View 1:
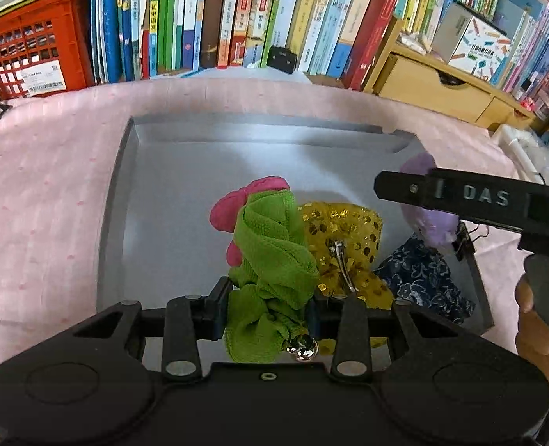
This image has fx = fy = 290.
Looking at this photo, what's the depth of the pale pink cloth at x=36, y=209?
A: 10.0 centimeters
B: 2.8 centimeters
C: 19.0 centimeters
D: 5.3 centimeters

C

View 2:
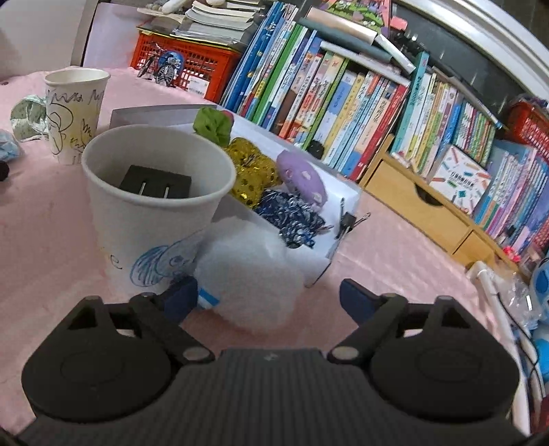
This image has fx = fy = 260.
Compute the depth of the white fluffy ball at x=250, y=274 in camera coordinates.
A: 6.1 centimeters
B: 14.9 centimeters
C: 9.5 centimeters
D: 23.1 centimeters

B

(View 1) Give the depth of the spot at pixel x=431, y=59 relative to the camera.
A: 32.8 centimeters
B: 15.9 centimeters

A

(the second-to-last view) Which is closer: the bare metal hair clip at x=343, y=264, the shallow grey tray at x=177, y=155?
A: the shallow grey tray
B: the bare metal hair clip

B

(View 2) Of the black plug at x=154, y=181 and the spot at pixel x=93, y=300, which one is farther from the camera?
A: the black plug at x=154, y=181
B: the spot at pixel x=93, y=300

A

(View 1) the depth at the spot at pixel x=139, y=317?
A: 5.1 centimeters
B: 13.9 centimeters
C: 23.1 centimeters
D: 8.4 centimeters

D

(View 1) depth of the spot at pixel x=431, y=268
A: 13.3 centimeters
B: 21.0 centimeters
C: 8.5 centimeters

B

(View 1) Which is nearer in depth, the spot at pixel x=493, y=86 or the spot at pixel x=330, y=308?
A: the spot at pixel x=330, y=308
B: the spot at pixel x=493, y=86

A

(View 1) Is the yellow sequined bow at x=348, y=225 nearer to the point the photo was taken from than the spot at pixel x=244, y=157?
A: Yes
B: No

A

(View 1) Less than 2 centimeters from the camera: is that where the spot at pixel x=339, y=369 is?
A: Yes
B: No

B

